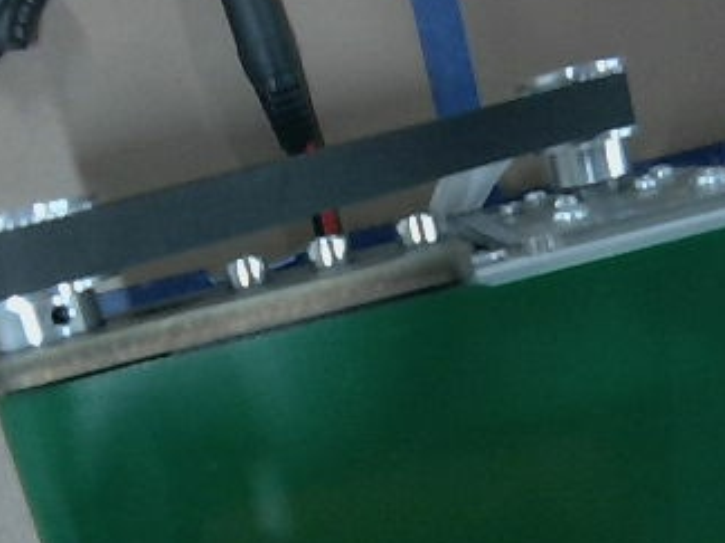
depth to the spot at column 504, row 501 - 0.168 meters
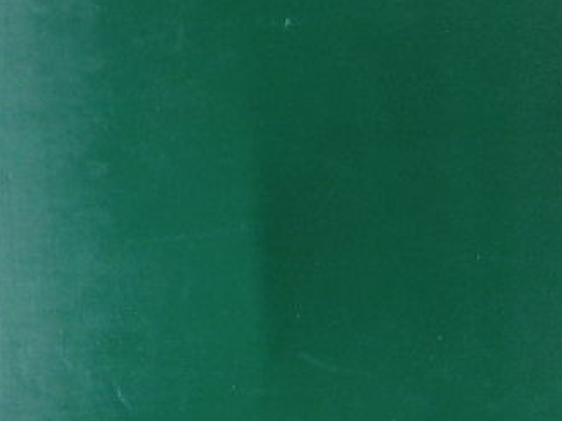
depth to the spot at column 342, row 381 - 0.241 meters
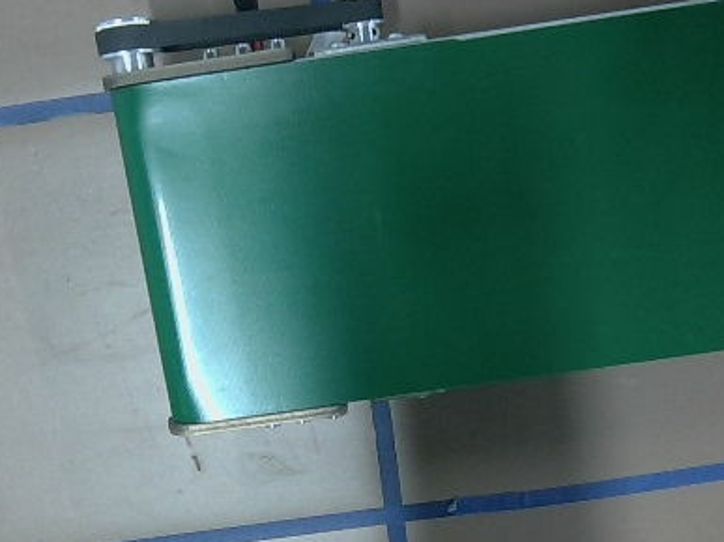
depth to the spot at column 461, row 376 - 0.383 meters
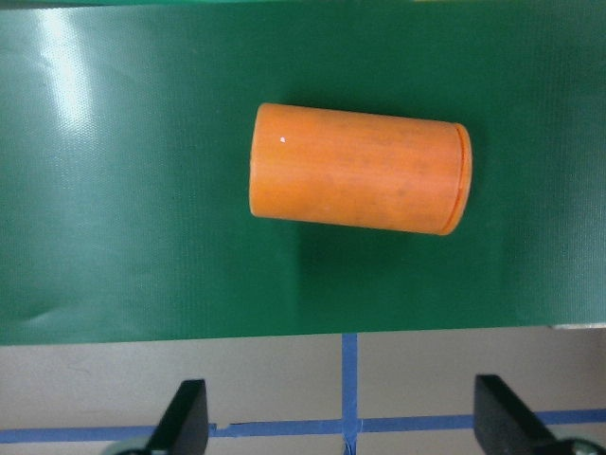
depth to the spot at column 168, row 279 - 0.206 meters
